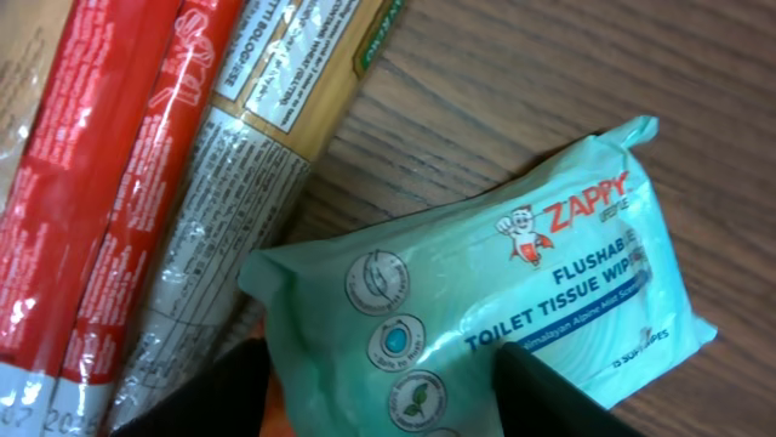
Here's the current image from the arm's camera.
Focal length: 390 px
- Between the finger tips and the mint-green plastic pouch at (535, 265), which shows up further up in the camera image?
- The mint-green plastic pouch at (535, 265) is further up in the camera image.
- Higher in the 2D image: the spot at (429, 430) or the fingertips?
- The fingertips are higher in the 2D image.
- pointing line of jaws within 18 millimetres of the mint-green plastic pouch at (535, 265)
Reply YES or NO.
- NO
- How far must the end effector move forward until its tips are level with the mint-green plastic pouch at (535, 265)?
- Around 1.2 centimetres forward.
